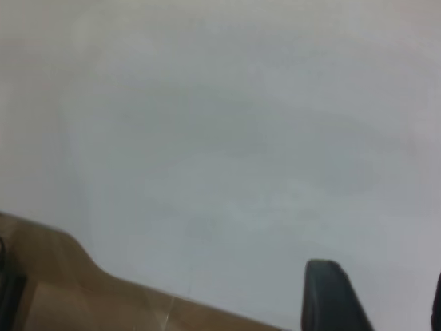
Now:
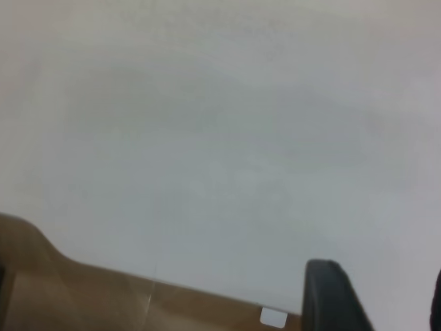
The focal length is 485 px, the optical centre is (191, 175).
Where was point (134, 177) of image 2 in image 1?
[173, 197]
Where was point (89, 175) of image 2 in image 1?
[129, 192]
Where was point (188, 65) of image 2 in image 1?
[229, 90]
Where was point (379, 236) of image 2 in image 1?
[415, 270]
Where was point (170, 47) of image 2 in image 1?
[213, 73]
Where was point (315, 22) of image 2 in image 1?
[357, 55]
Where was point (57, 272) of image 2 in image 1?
[77, 283]
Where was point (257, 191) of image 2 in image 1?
[293, 218]
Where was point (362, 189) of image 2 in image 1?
[398, 221]
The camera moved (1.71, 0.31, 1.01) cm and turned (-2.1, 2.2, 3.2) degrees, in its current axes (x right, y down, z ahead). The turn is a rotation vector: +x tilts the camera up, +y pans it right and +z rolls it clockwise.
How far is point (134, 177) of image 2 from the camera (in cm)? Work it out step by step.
Same point in image 1: (173, 197)
Lens distortion: small
Corrected for the turn = (173, 197) rotated by (2.1, -2.2, -3.2) degrees = (155, 181)
Disparity in x = 155 - 134 = 21 px
Pixels from centre = 155 - 191 = -36 px
Depth = (focal length * move right - pixels from centre * move ahead) / disparity = (485 * 1.71 - (-36) * 1.01) / 21 = (829.35 - (-36.36)) / 21 = 865.71 / 21 = 41.2 cm
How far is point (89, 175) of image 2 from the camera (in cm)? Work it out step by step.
Same point in image 1: (129, 192)
Lens distortion: small
Corrected for the turn = (129, 192) rotated by (2.1, -2.2, -3.2) degrees = (111, 178)
Disparity in x = 111 - 89 = 22 px
Pixels from centre = 111 - 191 = -80 px
Depth = (focal length * move right - pixels from centre * move ahead) / disparity = (485 * 1.71 - (-80) * 1.01) / 22 = (829.35 - (-80.8)) / 22 = 910.15 / 22 = 41.4 cm
